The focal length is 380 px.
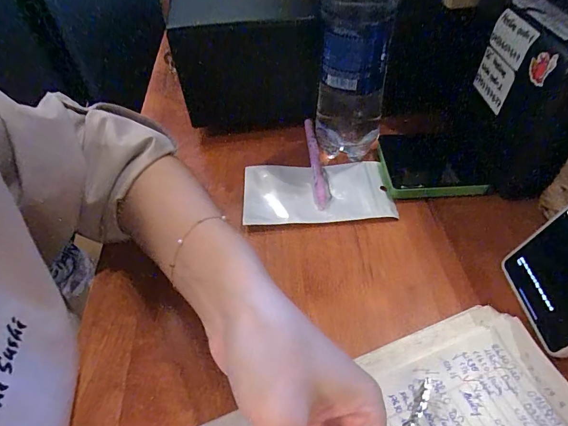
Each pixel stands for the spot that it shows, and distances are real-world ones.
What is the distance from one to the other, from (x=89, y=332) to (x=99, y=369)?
30 millimetres

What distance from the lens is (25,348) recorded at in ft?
0.661

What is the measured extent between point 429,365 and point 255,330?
0.134 metres

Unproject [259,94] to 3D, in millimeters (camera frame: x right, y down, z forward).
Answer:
(-27, -136, 445)

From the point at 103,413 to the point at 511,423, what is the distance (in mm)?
244

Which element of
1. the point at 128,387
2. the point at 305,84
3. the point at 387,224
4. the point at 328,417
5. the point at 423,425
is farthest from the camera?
the point at 305,84

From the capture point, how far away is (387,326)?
25.8 centimetres

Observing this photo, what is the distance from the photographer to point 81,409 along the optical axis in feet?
0.770

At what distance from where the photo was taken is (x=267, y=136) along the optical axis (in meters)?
0.424

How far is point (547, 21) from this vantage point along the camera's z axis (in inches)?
11.06

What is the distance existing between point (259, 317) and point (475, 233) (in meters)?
0.233

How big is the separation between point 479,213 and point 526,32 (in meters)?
0.148

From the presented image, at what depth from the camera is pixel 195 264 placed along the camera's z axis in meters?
0.206

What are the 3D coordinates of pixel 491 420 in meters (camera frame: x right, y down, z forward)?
(0.121, 0.121, 0.202)

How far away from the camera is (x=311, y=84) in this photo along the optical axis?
1.203 feet

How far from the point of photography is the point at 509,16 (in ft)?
0.997

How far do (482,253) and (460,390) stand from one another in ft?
0.408

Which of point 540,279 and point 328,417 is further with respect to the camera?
point 540,279

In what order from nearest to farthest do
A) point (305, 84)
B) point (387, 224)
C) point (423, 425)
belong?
point (423, 425)
point (387, 224)
point (305, 84)

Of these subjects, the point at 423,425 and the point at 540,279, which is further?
the point at 540,279

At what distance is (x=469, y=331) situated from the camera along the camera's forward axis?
24.2 cm

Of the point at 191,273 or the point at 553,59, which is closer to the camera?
the point at 191,273

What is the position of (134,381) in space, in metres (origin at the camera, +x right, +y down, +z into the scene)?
(-0.097, 0.110, 0.247)
